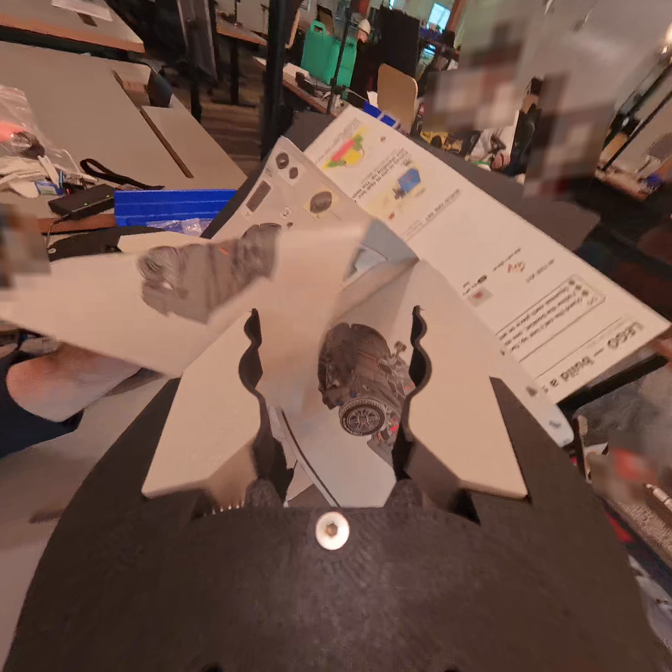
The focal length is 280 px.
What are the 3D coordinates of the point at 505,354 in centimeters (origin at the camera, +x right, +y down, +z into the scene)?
(14.1, 1.5, 23.4)

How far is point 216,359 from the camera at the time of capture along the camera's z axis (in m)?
0.095

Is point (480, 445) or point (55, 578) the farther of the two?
point (480, 445)

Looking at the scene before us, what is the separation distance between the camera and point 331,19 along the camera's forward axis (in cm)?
332.9

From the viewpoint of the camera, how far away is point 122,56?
4.384 feet

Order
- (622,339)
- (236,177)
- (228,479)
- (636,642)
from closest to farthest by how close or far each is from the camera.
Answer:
(636,642)
(228,479)
(622,339)
(236,177)

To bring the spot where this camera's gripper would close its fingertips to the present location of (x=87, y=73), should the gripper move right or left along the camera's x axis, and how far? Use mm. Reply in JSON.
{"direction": "left", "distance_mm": 944}

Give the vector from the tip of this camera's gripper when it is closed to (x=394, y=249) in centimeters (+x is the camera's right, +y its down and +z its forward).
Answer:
(5.9, -7.4, 13.5)

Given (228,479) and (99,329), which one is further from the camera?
(99,329)

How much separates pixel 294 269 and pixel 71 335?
0.125 meters

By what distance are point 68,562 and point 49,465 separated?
0.454m

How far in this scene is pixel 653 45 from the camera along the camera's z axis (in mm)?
4505

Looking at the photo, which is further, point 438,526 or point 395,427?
point 395,427

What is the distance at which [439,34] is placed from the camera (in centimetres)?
404.1

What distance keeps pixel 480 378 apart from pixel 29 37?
6.636 feet

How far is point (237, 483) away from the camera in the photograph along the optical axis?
0.220ft

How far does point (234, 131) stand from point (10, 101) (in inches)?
117.48

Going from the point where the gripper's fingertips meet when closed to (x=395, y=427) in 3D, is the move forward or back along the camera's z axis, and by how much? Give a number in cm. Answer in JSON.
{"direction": "forward", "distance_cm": 8.3}

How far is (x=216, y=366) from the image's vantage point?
9.2 centimetres

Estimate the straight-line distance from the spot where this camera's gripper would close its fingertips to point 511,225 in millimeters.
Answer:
218

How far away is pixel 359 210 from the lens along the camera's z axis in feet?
1.047

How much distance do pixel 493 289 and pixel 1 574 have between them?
0.568 m

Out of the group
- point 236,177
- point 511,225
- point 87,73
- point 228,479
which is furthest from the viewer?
point 87,73

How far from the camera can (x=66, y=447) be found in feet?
1.214

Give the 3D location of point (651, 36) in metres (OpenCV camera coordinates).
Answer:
(4.985, -4.735, 4.459)

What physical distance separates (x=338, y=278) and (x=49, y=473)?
0.432 m

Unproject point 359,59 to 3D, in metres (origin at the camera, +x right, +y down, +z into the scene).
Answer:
(0.205, -2.439, 2.486)
